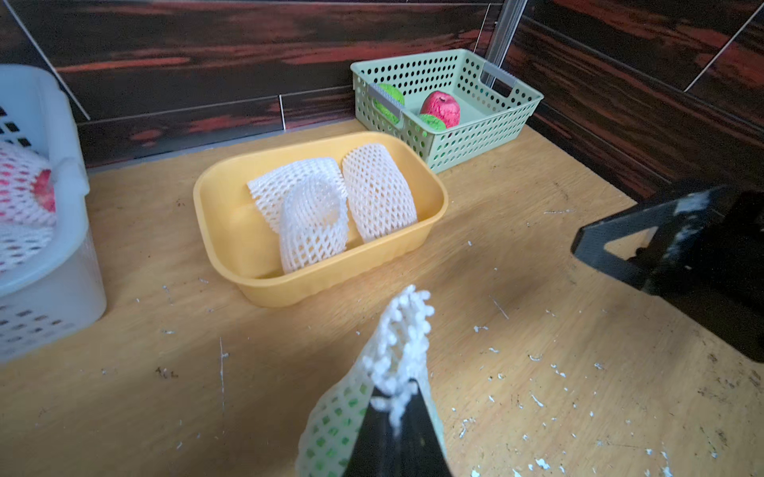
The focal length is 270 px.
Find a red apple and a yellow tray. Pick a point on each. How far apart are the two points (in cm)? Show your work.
Red apple: at (441, 105), depth ≈ 42.5 cm
Yellow tray: at (240, 237), depth ≈ 29.9 cm
Difference in the image plane ≈ 31.9 cm
Depth difference = 42.5 - 29.9 = 12.6 cm
Total distance = √(difference in the image plane² + depth difference²) = √(31.9² + 12.6²) = 34.3 cm
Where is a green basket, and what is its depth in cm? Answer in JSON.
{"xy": [449, 72], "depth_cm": 57.0}
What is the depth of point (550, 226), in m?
0.41
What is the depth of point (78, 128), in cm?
30.8
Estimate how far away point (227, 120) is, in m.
0.40
